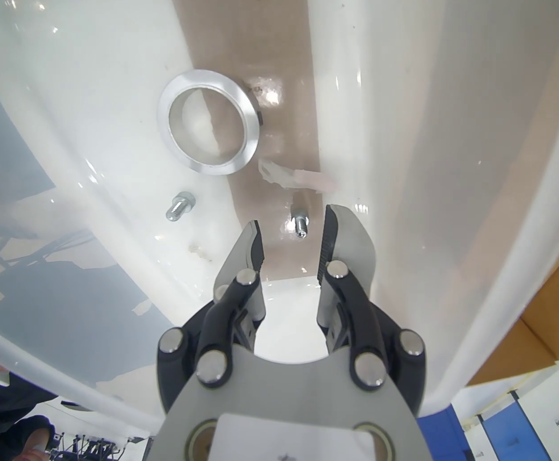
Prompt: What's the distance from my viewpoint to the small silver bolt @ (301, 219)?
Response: 5.8 inches

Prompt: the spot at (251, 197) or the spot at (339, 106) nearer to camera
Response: the spot at (339, 106)

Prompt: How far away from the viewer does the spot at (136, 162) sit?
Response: 5.0 inches

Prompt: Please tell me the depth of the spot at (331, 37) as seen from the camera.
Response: 3.6 inches

